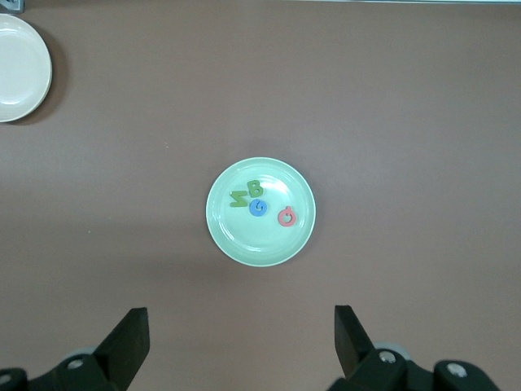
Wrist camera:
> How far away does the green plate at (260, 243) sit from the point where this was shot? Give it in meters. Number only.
0.588
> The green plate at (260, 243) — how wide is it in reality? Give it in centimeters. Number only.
19.9
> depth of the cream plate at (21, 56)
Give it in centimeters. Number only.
59.1
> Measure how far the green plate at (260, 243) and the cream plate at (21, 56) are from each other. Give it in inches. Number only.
22.6
